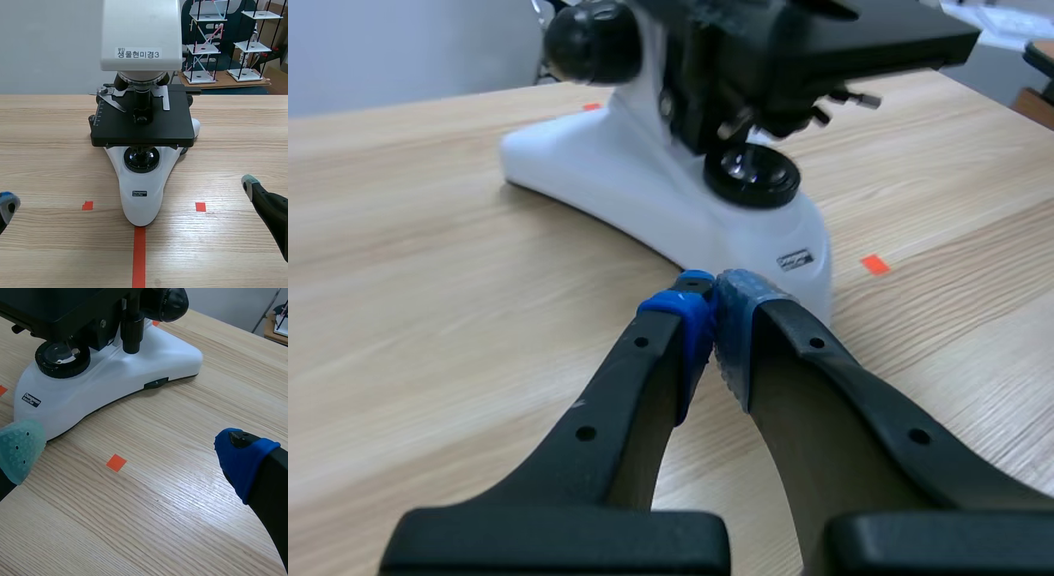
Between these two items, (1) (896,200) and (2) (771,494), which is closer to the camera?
(2) (771,494)

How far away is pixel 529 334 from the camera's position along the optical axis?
0.305m

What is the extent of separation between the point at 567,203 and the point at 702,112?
15.0 centimetres

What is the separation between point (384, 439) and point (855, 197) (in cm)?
42.0

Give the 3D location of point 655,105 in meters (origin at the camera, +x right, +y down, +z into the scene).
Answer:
(-0.014, -0.134, 0.331)

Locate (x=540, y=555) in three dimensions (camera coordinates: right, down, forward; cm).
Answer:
(-1.1, 2.2, 3.9)

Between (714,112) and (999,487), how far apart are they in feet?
0.923

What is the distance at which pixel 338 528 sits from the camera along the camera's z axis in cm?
21.9

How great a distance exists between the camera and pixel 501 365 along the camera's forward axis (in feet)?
0.942

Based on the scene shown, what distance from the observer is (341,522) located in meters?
0.221

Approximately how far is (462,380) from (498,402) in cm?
2.7

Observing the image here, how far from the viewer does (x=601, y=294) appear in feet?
1.096

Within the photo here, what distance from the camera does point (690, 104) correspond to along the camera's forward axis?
304mm

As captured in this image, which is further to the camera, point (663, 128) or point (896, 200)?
point (896, 200)

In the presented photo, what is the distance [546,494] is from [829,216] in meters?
0.415

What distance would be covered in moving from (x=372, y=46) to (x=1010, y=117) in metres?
1.351

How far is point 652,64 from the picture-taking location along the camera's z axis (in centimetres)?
31.6

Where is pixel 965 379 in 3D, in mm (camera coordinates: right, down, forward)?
(197, 56, 317)

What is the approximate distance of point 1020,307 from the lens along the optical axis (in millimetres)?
371

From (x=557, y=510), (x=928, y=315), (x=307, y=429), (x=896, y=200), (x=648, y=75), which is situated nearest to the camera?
(x=557, y=510)

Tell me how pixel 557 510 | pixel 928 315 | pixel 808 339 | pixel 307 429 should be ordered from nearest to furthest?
pixel 557 510
pixel 808 339
pixel 307 429
pixel 928 315

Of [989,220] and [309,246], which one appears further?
[989,220]

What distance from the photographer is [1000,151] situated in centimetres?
54.9
